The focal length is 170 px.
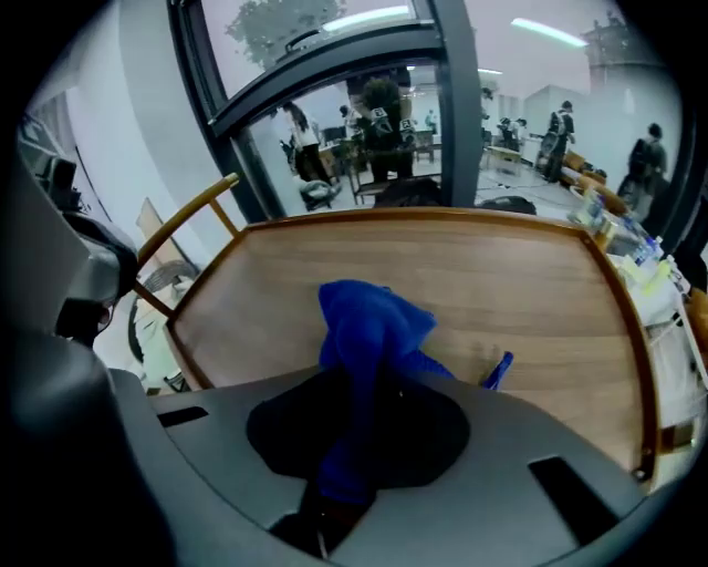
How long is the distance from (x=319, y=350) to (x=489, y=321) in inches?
5.46

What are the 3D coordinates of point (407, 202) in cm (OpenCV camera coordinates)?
(15.0, -26.0, 50.1)

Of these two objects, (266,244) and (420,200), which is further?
(420,200)

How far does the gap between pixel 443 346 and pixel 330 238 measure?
7.72 inches

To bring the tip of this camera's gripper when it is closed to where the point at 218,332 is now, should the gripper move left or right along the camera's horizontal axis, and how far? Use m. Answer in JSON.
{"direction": "left", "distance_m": 0.179}

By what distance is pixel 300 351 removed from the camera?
135 millimetres

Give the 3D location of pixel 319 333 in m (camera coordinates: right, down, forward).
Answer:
(-0.037, 0.046, 0.142)

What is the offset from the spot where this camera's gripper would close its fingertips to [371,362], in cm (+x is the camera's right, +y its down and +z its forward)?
(1.3, -0.6, -1.5)

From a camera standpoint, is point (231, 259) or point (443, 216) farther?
point (231, 259)

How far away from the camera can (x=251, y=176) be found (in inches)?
26.28

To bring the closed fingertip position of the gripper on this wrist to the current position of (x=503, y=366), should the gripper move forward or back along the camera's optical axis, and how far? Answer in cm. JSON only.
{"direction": "back", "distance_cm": 2.4}

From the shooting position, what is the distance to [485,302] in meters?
0.119

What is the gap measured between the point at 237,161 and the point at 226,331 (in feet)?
2.801

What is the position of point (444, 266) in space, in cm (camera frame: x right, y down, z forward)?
(8.1, -1.6, 15.4)

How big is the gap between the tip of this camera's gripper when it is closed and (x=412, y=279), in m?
0.092

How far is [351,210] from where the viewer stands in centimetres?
24.9

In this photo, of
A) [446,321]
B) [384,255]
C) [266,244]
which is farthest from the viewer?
[266,244]

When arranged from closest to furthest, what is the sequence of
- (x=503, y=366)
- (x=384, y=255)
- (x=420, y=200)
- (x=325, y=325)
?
(x=503, y=366) < (x=325, y=325) < (x=384, y=255) < (x=420, y=200)

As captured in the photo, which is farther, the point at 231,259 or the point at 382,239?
the point at 231,259

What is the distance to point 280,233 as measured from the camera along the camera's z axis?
296 mm

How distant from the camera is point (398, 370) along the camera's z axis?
87 mm

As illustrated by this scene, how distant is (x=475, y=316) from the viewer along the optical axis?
0.115 metres

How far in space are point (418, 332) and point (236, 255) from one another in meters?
0.370

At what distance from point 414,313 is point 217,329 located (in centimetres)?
24.3

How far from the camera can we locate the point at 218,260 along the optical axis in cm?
30.1

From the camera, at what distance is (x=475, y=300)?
0.123m

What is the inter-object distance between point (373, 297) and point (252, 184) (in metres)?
0.949
